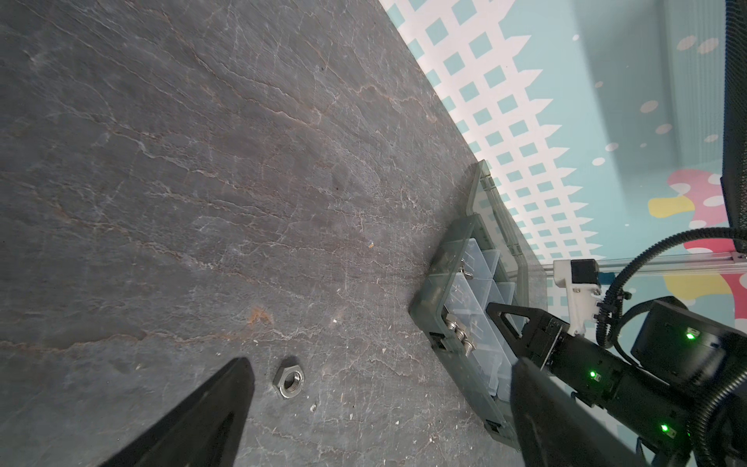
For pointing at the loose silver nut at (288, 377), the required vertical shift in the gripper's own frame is down.
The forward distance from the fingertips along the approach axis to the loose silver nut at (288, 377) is 80 mm.
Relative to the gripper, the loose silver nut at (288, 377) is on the left.
